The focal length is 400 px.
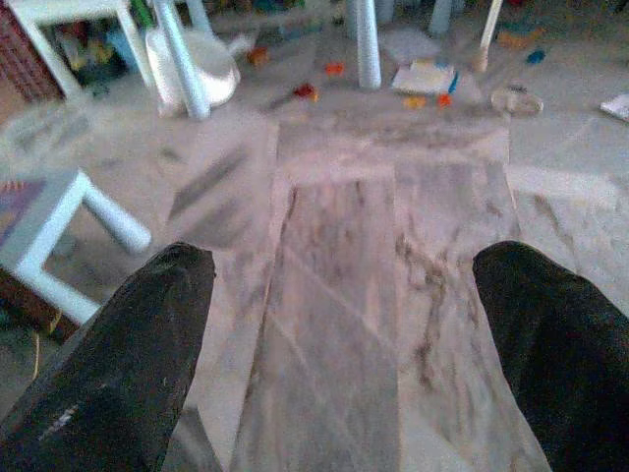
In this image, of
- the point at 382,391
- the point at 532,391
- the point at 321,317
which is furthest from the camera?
the point at 321,317

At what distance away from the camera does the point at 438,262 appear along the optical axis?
96.5 cm

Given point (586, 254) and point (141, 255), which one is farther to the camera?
point (141, 255)

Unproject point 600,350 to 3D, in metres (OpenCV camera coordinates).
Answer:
(0.044, 0.018, 0.061)

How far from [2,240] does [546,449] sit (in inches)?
40.27

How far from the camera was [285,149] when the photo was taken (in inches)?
52.10

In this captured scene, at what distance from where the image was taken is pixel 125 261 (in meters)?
1.092

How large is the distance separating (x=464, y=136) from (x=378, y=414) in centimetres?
89.1

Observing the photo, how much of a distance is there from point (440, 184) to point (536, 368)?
1114mm

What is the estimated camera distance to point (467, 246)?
0.985 metres

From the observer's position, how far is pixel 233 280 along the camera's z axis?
3.298 feet

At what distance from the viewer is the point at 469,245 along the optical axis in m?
0.987

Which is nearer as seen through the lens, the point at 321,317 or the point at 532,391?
the point at 532,391

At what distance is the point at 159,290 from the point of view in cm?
7.3

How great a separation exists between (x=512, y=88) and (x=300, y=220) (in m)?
0.843

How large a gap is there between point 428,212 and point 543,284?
3.379ft

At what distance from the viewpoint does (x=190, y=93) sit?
1442 millimetres

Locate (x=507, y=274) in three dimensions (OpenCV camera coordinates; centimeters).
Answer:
(4.2, 0.9, 8.7)

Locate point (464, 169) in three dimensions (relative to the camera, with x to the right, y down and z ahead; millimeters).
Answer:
(433, -187, 1160)

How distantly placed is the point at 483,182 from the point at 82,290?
44.31 inches

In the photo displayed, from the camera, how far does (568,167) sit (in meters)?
1.120

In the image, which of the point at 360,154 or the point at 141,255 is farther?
the point at 360,154

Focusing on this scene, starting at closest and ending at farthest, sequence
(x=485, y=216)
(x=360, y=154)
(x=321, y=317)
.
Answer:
(x=321, y=317)
(x=485, y=216)
(x=360, y=154)
